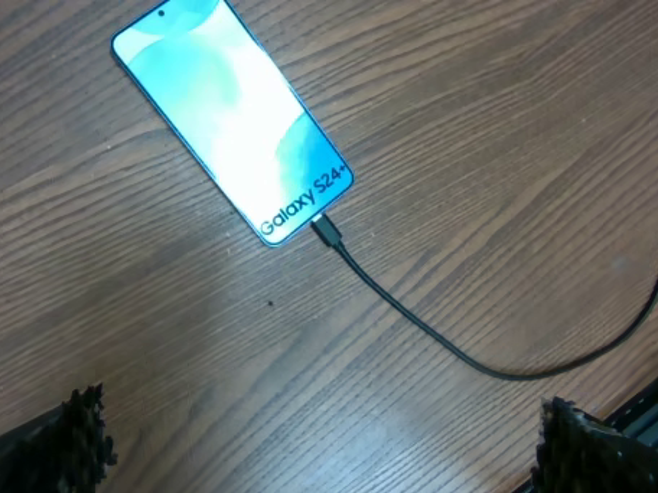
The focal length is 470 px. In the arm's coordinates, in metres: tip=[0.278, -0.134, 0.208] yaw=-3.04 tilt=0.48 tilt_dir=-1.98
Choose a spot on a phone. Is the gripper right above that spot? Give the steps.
Phone: pixel (196, 62)
Where the gripper would land: (241, 298)
Error right in the picture ≈ -0.028 m
Error up in the picture ≈ 0.146 m
Picture right, in the arm's axes = (cos(yaw), sin(yaw)) = (cos(-3.04), sin(-3.04)) = (-0.995, -0.101)
Picture up, in the arm's axes = (-sin(yaw), cos(yaw)) = (0.101, -0.995)
Move = error right × picture right + error up × picture up = -0.028 × (-0.995, -0.101) + 0.146 × (0.101, -0.995) = (0.043, -0.142) m
Goal = tip + move = (0.278, -0.134) + (0.043, -0.142) = (0.321, -0.276) m
Length of the move = √(0.043² + (-0.142)²) = 0.148 m
Lined up (within 0.02 m)? 0.148 ≥ 0.02, so no
